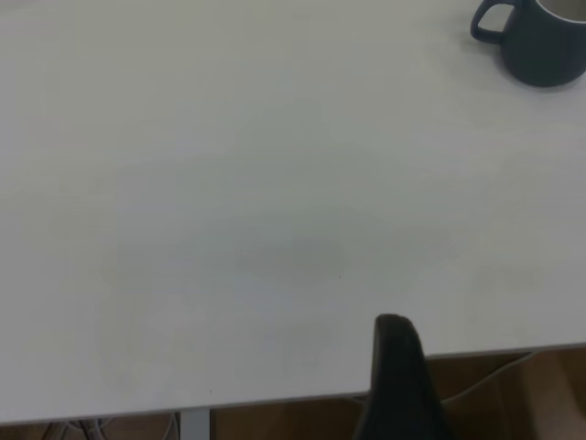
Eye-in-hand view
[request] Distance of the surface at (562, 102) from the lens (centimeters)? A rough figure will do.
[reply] approx. 56 cm
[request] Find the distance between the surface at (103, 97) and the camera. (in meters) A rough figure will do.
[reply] approx. 0.57 m
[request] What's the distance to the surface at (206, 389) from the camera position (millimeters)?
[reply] approx. 451 mm
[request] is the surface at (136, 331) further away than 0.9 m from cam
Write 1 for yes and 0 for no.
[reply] 0
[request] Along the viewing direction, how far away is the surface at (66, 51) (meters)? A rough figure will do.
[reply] approx. 0.60 m
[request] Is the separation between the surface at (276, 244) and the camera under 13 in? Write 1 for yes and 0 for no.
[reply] 0
